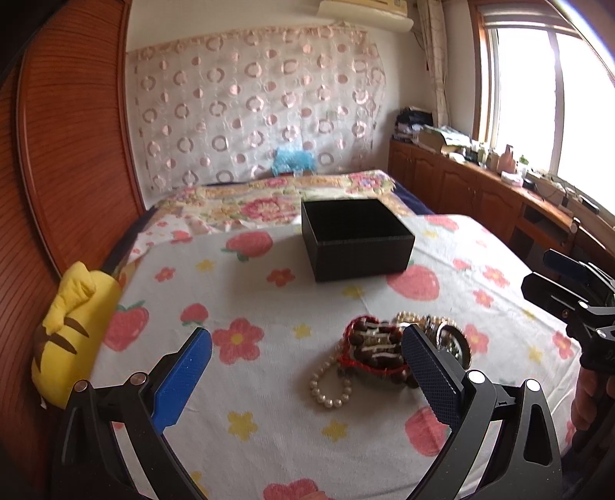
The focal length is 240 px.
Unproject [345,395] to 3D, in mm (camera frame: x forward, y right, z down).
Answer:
(174, 32, 112)

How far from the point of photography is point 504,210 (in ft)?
3.28

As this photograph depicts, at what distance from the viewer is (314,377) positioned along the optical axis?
0.617 feet

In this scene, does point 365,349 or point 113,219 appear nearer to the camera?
point 365,349

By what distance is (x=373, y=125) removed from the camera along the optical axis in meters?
1.92

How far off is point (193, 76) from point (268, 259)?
2057 millimetres

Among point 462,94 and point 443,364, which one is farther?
point 462,94

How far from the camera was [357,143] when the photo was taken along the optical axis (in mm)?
1957

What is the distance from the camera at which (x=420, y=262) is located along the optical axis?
12.78 inches

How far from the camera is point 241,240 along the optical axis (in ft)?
1.23

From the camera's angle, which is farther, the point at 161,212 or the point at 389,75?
the point at 389,75

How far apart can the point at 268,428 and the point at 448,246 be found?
15.00 inches

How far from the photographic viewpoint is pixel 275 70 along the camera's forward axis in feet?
4.94

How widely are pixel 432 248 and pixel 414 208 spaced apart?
90.3 centimetres

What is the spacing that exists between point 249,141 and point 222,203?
38.28 inches

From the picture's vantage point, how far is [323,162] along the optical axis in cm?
207.6

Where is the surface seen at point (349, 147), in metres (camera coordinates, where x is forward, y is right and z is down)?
(1.978, 0.389, -1.050)

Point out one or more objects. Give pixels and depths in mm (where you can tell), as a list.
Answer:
- yellow plush (69, 327)
- black box (356, 239)
- pearl bracelet (331, 385)
- flowered cloth (269, 385): 186 mm
